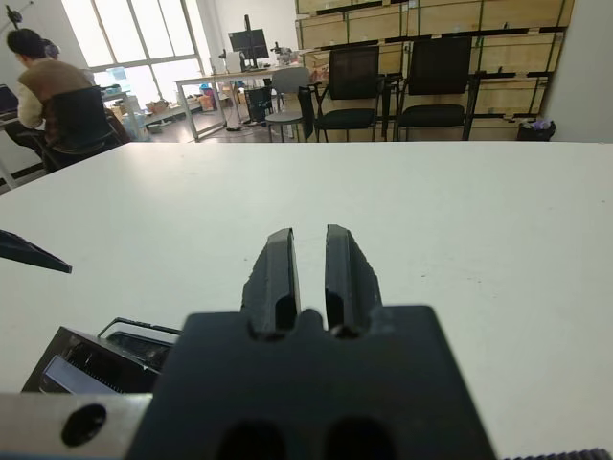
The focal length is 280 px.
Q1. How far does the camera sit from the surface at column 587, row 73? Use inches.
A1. Its depth is about 69.5 in.

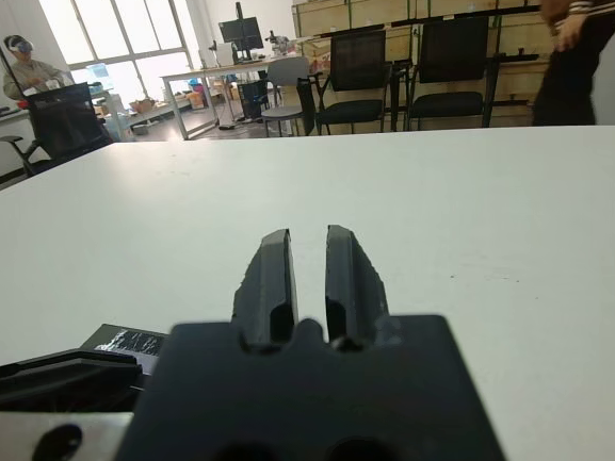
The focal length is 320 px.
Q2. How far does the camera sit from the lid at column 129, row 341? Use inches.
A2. Its depth is about 8.5 in.

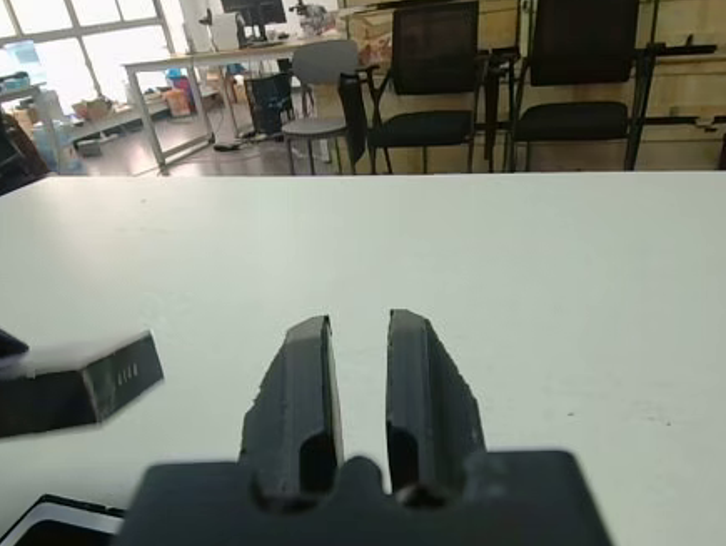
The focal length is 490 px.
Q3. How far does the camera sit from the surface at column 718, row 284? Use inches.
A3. Its depth is about 13.9 in.

